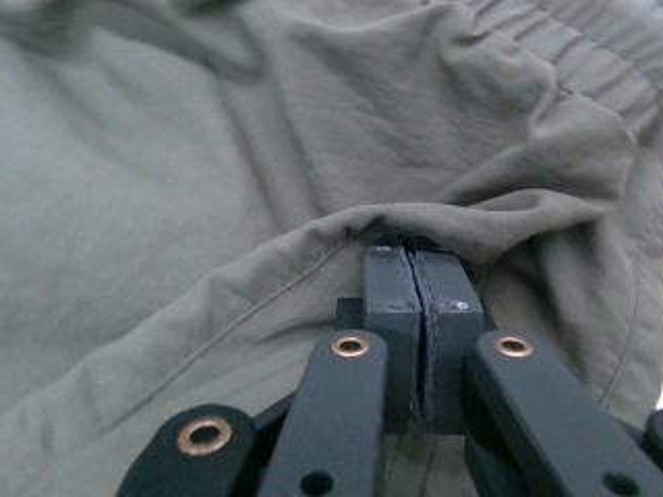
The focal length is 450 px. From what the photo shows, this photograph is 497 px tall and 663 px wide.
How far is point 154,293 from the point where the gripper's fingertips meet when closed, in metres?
0.07

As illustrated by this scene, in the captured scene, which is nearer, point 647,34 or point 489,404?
point 489,404

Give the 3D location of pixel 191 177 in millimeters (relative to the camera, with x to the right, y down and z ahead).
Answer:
(-43, -22, 144)

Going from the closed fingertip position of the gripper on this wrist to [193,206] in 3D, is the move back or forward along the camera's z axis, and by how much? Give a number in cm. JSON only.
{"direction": "forward", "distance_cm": 2.6}

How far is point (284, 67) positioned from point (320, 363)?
0.11 m

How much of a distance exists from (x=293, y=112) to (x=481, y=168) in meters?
0.06

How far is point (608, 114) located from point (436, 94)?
0.05 metres

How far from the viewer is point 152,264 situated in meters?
0.13

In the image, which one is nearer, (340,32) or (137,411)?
(137,411)

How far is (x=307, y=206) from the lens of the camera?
12.8 cm

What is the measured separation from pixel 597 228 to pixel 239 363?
0.09 metres

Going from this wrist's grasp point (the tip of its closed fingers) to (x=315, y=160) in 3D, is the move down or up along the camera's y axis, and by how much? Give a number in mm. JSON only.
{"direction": "up", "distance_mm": 32}

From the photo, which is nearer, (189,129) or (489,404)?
(489,404)

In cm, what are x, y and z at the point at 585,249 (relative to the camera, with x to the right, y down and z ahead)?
(5.8, 0.0, 9.9)

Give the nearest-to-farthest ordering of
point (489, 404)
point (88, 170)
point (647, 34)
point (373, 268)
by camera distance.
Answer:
point (489, 404) < point (373, 268) < point (647, 34) < point (88, 170)

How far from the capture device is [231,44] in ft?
0.55

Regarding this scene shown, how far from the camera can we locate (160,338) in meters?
0.10

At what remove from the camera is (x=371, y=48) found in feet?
0.45

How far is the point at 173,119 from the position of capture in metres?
0.16

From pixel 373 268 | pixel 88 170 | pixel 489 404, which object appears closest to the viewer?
pixel 489 404

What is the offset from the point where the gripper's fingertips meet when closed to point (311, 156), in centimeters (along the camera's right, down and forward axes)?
(-2.4, -3.3, 2.0)

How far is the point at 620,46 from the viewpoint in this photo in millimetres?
128

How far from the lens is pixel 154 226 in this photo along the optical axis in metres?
0.13

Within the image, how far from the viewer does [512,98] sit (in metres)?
0.12

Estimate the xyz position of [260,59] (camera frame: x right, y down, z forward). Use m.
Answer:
(-0.024, -0.066, 0.158)

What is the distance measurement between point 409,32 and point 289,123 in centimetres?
4.6

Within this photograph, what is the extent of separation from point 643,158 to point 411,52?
7.3 cm
